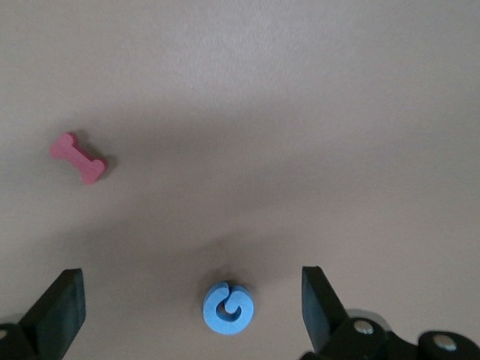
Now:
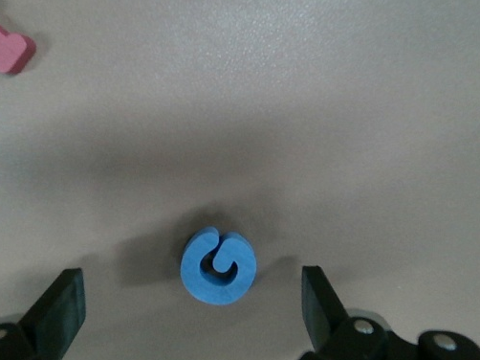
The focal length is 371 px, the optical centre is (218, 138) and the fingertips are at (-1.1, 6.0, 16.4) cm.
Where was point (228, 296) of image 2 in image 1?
[234, 328]
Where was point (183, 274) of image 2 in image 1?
[204, 314]
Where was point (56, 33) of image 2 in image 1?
[122, 154]
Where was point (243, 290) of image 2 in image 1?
[245, 324]
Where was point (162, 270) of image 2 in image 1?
[188, 311]
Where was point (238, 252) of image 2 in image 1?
[242, 300]
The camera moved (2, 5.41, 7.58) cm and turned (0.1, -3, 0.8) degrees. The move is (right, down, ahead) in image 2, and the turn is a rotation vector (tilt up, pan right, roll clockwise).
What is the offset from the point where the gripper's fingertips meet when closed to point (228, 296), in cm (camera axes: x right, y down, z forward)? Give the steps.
In image 1: (234, 328)
Lens distortion: small, but the shift is too small to rely on once the turn is undone
Depth ≈ 15.6 cm
Right of the camera = (x − centre x) × depth ÷ focal length = (228 − 218) × 15.6 ÷ 371 = 0.4 cm
Down from the camera = (y − centre y) × depth ÷ focal length = (296 − 138) × 15.6 ÷ 371 = 6.6 cm
From the fingertips = (right, down, depth) − fingertips = (0.4, 6.6, 15.6) − (-1.1, 6.0, 16.4) = (1.5, 0.6, -0.8) cm
Would the fingertips close on that exact spot? yes
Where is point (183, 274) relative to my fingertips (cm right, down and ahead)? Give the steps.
In image 1: (204, 314)
Lens distortion: small
With the camera's turn undone = (204, 314) rotated by (-0.1, 3, -0.8) degrees = (226, 315)
Disparity in x = 226 − 183 = 43 px
Pixels from centre = 226 − 218 = 8 px
Depth = (focal length × move right − pixels from centre × move ahead) ÷ disparity = (371 × 2 − 8 × 7.58) ÷ 43 = (742 − 60.64) ÷ 43 = 681.36 ÷ 43 = 15.8 cm
Right of the camera = (x − centre x) × depth ÷ focal length = (183 − 218) × 15.8 ÷ 371 = -1.5 cm
Down from the camera = (y − centre y) × depth ÷ focal length = (274 − 138) × 15.8 ÷ 371 = 5.8 cm
From the fingertips = (right, down, depth) − fingertips = (-1.5, 5.8, 15.8) − (-1.1, 6.0, 16.4) = (-0.4, -0.2, -0.6) cm
Would the fingertips close on that exact spot? yes
